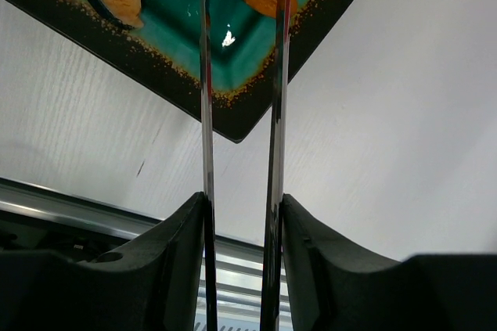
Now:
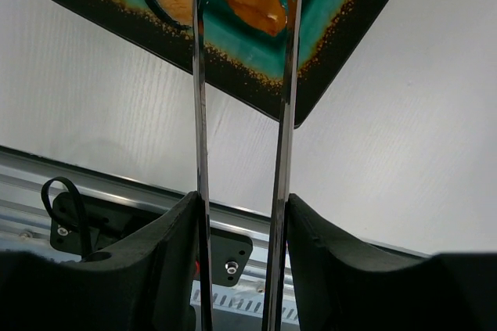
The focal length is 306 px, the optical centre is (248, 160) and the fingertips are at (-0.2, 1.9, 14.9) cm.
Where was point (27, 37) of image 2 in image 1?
out of view
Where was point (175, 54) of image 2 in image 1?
[114, 54]
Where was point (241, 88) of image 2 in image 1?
[185, 97]
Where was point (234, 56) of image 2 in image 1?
[179, 64]
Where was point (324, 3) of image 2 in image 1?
[273, 23]
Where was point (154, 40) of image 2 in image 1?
[91, 36]
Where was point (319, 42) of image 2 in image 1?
[266, 60]
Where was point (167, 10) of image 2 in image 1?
[109, 6]
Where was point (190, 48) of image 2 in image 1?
[132, 50]
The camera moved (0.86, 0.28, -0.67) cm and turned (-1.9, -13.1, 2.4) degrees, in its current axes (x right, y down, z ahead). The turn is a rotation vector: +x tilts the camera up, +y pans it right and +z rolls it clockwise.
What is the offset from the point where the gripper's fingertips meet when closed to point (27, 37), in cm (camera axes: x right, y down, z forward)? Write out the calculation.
Same point in image 1: out of view, so can't triangulate
Depth ≈ 22.6 cm
Right of the camera ≈ -16.6 cm
Down from the camera ≈ -9.3 cm
Offset = (right, down, depth) − fingertips = (-16.6, -9.3, 22.6) − (-0.2, 1.9, 14.9) = (-16.4, -11.2, 7.7) cm
Between the fingers? no
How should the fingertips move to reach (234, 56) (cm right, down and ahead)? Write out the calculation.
Same point in image 1: (179, 64)
Lens distortion: small
Corrected for the turn = (179, 64) rotated by (1.9, 13.1, -2.4) degrees = (246, 57)
Shift in x = 246 − 234 = 12 px
Pixels from centre = 246 − 248 = -2 px
Depth = (focal length × move right − pixels from centre × move ahead) / shift = (306 × 0.86 − (-2) × (-0.67)) / 12 = (263.16 − 1.34) / 12 = 261.82 / 12 = 21.8 cm
Right of the camera = (x − centre x) × depth / focal length = (234 − 248) × 21.8 / 306 = -1.0 cm
Down from the camera = (y − centre y) × depth / focal length = (56 − 160) × 21.8 / 306 = -7.4 cm
Offset = (right, down, depth) − fingertips = (-1.0, -7.4, 21.8) − (-0.2, 1.9, 14.9) = (-0.8, -9.3, 6.9) cm
Between the fingers? no
